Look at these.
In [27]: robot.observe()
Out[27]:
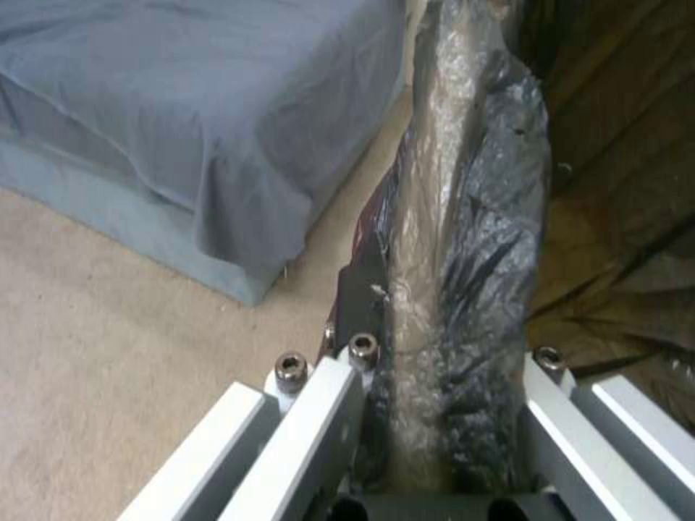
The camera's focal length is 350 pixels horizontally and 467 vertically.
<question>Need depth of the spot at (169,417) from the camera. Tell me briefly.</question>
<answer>About 527 mm.</answer>
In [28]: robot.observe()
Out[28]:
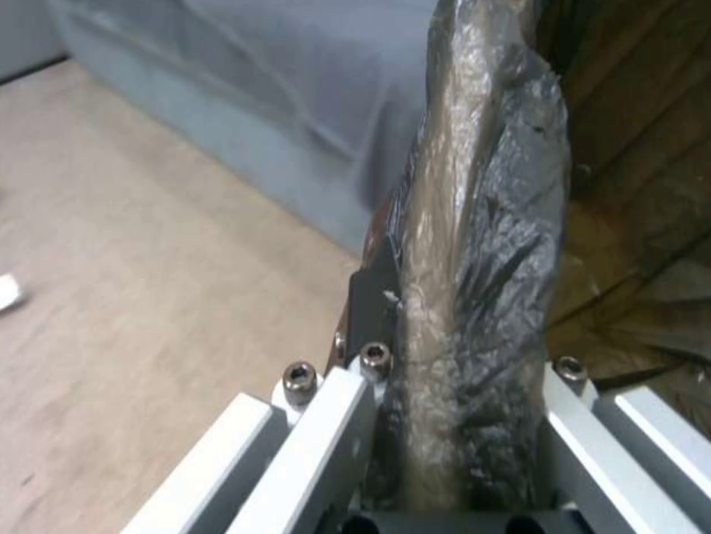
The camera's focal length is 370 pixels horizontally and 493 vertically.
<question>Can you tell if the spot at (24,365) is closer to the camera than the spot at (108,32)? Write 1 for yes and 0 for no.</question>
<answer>1</answer>
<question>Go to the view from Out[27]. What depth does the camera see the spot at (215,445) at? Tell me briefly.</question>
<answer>Roughly 74 mm from the viewpoint.</answer>
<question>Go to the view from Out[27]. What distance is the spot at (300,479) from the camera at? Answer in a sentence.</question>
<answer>I'd estimate 67 mm.</answer>
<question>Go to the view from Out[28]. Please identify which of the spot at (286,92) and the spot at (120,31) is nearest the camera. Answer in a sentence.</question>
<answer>Pretty sure it's the spot at (286,92).</answer>
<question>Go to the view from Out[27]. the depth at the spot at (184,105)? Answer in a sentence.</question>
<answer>The camera is 447 mm from the spot at (184,105).</answer>
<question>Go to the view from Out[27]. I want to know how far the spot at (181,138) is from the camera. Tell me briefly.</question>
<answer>452 mm from the camera.</answer>
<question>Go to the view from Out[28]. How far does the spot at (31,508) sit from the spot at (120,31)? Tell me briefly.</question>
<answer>About 739 mm.</answer>
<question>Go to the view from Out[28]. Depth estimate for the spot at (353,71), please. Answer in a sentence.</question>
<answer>I'd say 473 mm.</answer>
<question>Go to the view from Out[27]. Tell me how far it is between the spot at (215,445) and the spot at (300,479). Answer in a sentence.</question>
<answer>I get 20 mm.</answer>
